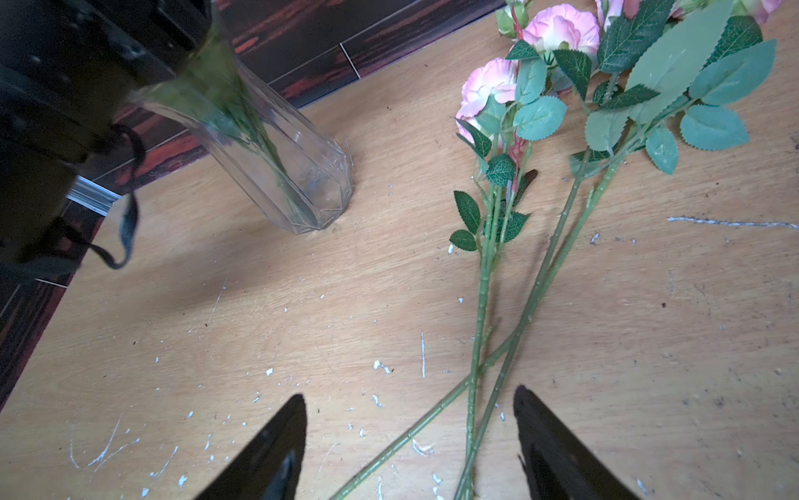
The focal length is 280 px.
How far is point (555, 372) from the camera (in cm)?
18.5
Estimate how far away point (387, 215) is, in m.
0.300
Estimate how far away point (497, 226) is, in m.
0.230
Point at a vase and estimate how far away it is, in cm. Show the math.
Position in the image: (287, 163)
Edge pixels: (223, 168), (287, 102)
Apparent size = √((287 − 223)² + (168 − 102)²) = 92 px
Actual size ≈ 8.4 cm
Depth = focal length × actual size ÷ apparent size = 280 × 8.4 ÷ 92 = 25.6 cm
